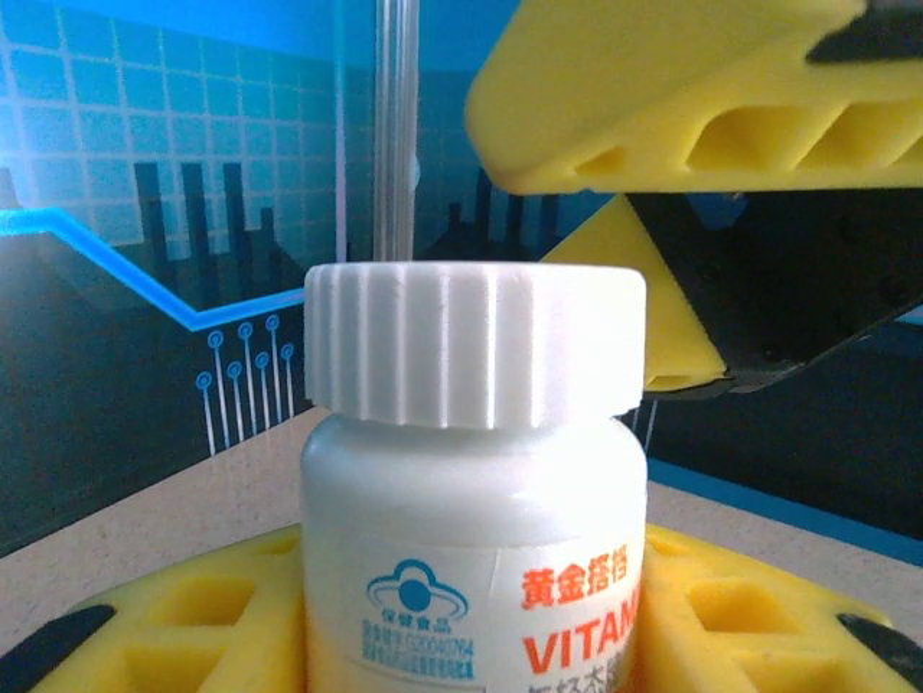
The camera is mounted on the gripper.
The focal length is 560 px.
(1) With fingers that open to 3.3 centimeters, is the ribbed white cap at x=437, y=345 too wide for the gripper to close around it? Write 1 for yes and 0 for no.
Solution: 0
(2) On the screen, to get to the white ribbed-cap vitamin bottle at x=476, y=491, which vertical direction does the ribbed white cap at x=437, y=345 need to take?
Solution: down
